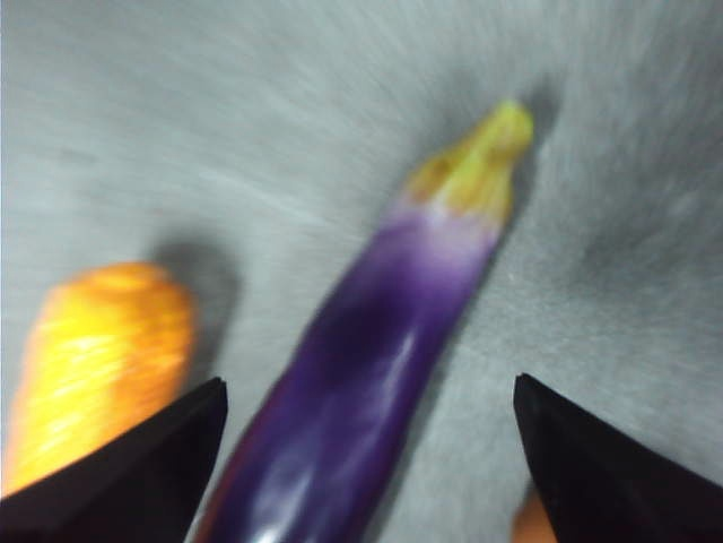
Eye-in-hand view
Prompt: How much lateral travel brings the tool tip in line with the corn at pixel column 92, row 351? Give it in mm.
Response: About 86 mm left, I think.

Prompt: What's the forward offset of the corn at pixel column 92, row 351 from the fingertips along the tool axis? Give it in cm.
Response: Around 3.3 cm forward.

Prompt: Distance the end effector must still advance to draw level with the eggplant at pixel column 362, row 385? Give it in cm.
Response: 0.8 cm in the pointing direction.

